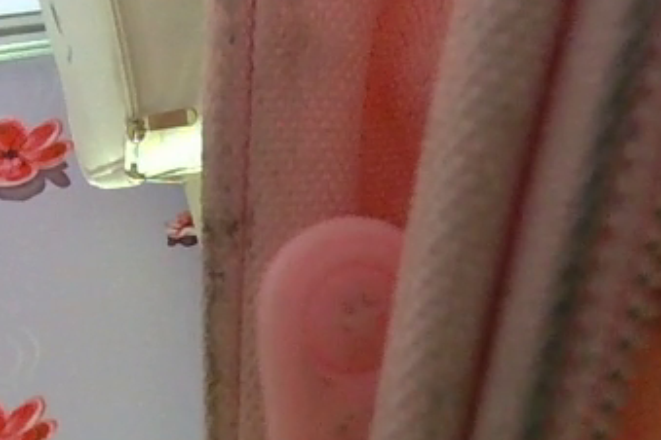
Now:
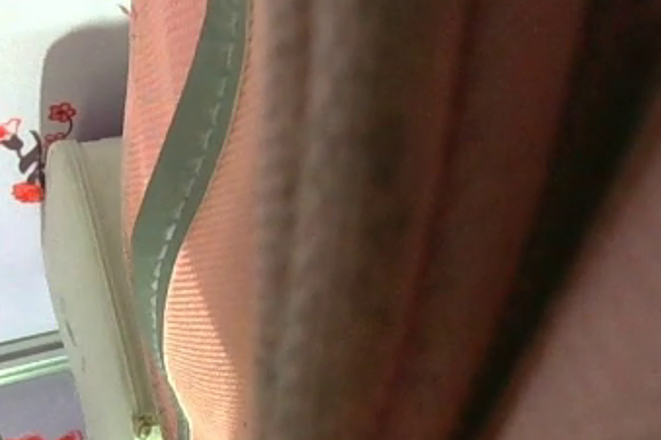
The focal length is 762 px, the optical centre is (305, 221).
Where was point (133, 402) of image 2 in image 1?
[127, 103]
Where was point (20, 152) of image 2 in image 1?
out of view
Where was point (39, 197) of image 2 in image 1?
out of view
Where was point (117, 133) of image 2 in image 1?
out of view
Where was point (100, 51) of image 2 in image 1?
out of view
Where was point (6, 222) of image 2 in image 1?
out of view
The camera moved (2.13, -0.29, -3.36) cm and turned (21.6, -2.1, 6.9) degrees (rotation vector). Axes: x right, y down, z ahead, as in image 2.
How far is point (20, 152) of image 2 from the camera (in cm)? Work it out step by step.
Match in image 1: out of view, so can't triangulate
Estimated depth ≈ 57.7 cm
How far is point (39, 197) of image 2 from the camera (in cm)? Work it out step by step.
Match in image 1: out of view, so can't triangulate
Estimated depth ≈ 62.8 cm
